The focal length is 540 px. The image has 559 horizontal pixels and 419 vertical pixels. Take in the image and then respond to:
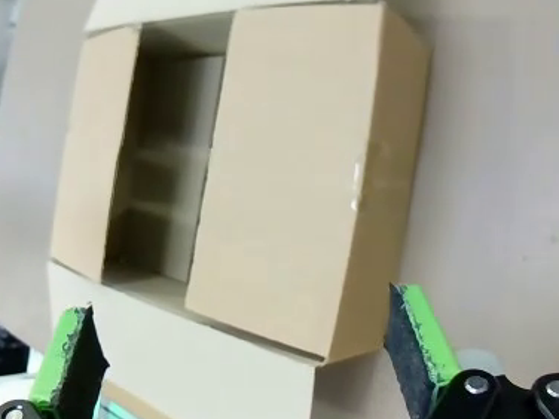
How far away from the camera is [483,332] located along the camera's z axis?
0.391 metres

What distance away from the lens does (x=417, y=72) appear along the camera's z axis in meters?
0.409

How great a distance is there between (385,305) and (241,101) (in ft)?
0.640

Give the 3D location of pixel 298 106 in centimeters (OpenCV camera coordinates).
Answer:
(1.4, -7.2, 37.5)

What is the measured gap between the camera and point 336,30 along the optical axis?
1.192ft

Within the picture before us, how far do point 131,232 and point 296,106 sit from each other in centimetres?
32.7

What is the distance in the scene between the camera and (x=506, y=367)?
37.8 centimetres

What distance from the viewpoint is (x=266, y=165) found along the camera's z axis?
1.266 ft

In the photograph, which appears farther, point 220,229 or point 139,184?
point 139,184

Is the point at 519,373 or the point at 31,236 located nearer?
the point at 519,373

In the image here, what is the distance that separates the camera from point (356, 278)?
366 millimetres

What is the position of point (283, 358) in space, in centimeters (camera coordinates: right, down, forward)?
(0.4, 10.4, 36.7)

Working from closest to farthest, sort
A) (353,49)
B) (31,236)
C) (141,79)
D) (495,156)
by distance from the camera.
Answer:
1. (353,49)
2. (495,156)
3. (141,79)
4. (31,236)

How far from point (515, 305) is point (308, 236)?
16.9cm

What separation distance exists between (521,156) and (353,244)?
15.4 centimetres

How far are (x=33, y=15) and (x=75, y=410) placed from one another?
90.8 cm

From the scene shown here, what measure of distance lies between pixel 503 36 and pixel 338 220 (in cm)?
20.9

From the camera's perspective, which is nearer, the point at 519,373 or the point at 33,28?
the point at 519,373

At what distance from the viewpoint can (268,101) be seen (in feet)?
1.273

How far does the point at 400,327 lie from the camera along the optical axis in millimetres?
137

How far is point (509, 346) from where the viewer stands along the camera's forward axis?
379 millimetres

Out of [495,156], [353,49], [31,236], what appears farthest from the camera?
[31,236]

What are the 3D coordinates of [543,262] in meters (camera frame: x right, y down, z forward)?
(0.197, 0.040, 0.370)
